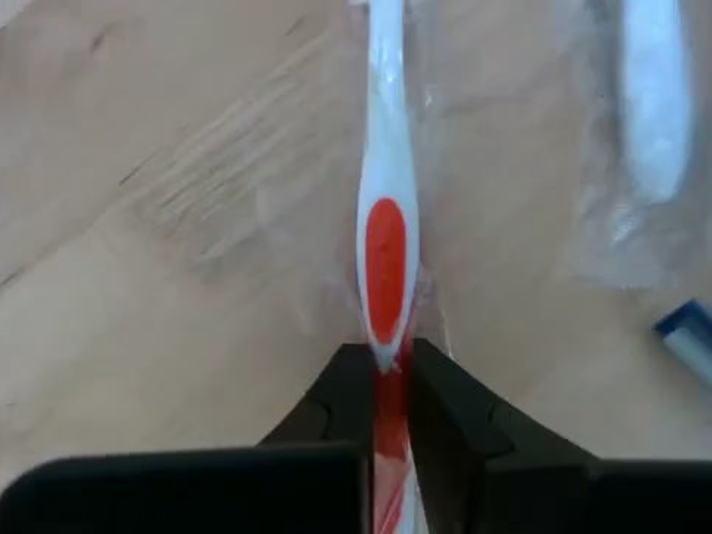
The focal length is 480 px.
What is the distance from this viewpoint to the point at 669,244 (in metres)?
0.095

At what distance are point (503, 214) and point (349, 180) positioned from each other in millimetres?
31

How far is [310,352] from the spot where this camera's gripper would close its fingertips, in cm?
2.1

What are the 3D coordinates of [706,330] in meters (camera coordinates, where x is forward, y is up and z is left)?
(0.095, -0.012, -0.069)

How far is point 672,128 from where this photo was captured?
0.090 metres

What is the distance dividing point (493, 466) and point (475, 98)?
67 millimetres

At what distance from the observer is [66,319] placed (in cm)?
9.7

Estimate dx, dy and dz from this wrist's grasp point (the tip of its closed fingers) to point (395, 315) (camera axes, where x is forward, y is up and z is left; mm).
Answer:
(-15, 11, 0)

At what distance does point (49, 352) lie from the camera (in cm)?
9.8

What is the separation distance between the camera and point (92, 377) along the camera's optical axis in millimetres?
98

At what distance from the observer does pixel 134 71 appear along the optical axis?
0.092m

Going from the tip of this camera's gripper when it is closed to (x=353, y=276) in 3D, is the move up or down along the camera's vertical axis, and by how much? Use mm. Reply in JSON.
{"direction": "up", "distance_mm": 18}

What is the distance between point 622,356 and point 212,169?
90 mm

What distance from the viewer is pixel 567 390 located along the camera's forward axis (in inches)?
3.85

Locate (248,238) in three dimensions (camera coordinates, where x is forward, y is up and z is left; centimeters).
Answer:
(9.5, 0.6, 2.1)

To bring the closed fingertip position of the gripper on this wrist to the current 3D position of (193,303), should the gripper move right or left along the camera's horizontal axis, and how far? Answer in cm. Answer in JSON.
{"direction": "left", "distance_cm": 4.1}

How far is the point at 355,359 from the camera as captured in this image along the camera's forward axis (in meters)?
0.092

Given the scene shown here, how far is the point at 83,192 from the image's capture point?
0.095 meters

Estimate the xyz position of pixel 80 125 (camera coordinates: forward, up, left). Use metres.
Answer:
(0.093, 0.028, 0.054)

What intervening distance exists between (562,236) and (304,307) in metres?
0.053

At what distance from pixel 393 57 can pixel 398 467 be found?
3.21 inches
